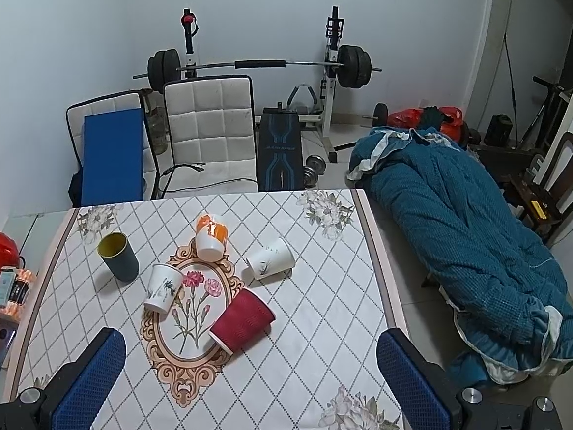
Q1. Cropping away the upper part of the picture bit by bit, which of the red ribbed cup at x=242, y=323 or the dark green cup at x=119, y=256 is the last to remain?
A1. The red ribbed cup.

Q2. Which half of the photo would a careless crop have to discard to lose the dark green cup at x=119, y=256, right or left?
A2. Left.

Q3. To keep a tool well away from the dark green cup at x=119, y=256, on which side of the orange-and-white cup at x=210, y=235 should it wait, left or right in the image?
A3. Right.

